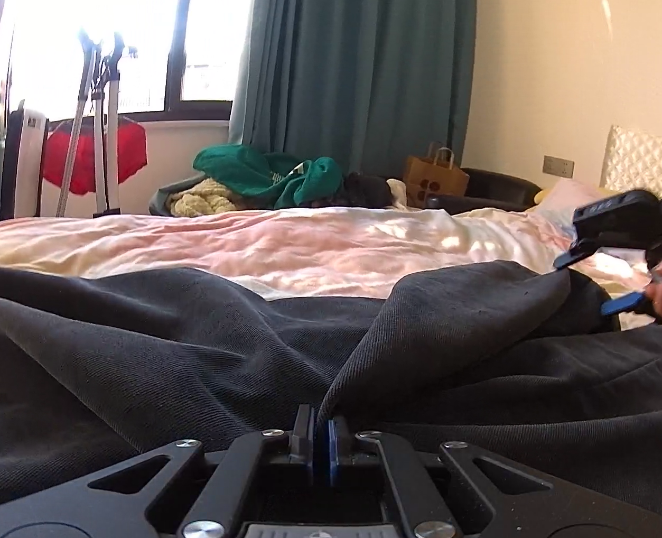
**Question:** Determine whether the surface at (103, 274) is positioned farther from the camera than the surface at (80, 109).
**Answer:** no

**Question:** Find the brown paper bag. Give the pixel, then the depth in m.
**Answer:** (436, 175), 1.736m

